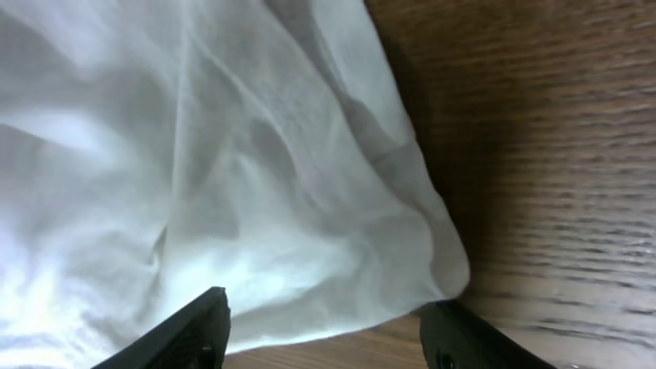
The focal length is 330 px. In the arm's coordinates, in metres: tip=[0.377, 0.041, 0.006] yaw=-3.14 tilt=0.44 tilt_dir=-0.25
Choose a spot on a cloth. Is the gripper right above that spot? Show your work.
Cloth: pixel (205, 154)
Where the gripper would land: (341, 280)
Offset right in the picture: about -0.050 m
Offset up in the picture: about 0.036 m
Picture right, in the arm's axes = (cos(yaw), sin(yaw)) = (cos(-3.14), sin(-3.14)) = (-1.000, -0.002)
Picture up, in the arm's axes = (-sin(yaw), cos(yaw)) = (0.002, -1.000)
Move = offset right * picture right + offset up * picture up = -0.050 * (-1.000, -0.002) + 0.036 * (0.002, -1.000) = (0.050, -0.036) m
New position = tip + move = (0.377, 0.041) + (0.050, -0.036) = (0.427, 0.005) m
Distance to move = sqrt(0.050^2 + (-0.036)^2) = 0.062 m
Lined up (within 0.02 m)? 0.062 >= 0.02, so no
